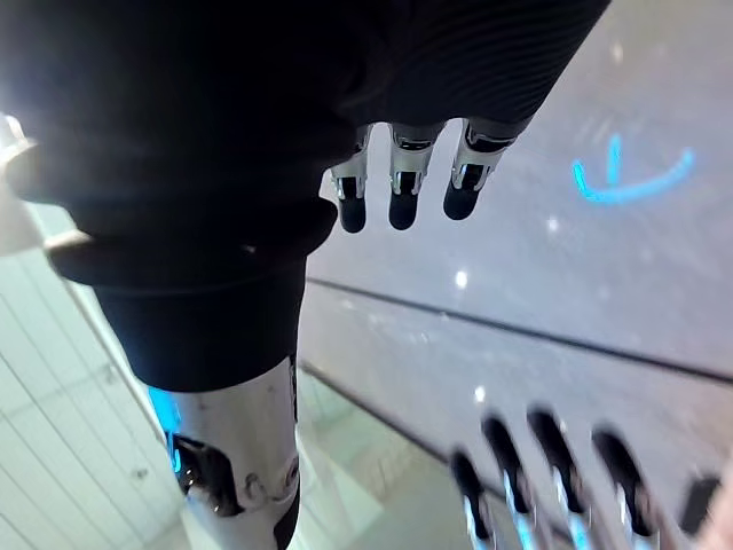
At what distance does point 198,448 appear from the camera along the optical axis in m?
0.08

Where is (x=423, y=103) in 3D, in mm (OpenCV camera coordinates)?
(13, -35, 66)

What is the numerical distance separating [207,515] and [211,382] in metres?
0.05

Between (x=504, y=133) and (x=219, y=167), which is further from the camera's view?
(x=504, y=133)

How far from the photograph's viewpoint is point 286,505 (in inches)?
3.70

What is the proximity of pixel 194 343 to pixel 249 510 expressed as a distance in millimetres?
54

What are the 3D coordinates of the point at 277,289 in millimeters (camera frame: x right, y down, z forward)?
(-14, 0, 62)

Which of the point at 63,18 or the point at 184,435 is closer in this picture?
the point at 63,18

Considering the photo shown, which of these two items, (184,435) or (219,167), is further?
(184,435)

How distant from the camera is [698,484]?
262mm

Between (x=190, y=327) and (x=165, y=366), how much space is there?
1.1 cm

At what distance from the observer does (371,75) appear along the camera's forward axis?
0.169 ft

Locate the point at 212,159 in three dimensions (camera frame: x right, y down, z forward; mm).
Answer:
(-18, -16, 44)

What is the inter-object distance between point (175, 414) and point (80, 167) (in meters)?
0.05

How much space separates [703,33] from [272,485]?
295 millimetres

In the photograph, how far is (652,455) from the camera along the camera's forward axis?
286 mm

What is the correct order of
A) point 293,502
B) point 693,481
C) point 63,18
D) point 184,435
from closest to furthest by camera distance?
point 63,18
point 184,435
point 293,502
point 693,481

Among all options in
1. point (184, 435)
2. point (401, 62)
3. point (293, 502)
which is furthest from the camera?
point (293, 502)

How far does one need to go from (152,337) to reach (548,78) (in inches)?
3.47

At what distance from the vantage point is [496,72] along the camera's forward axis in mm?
61

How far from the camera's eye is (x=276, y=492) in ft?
0.30

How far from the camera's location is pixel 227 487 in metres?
0.09

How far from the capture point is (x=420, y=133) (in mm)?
109
